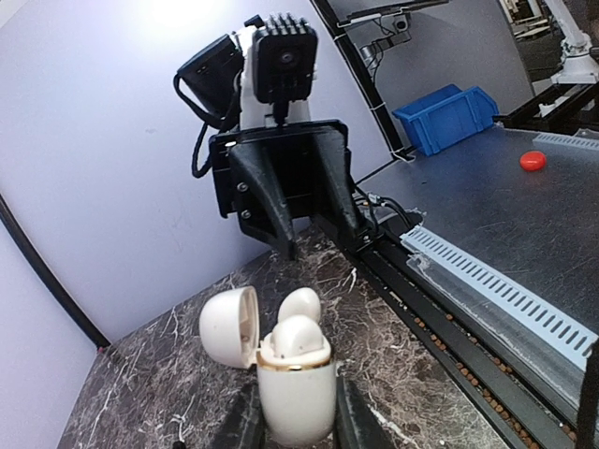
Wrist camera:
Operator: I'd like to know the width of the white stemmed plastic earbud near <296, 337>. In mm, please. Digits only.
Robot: 14
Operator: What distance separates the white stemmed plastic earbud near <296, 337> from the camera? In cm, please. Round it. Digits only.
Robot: 8
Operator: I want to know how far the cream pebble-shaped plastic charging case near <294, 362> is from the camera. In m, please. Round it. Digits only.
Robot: 0.08
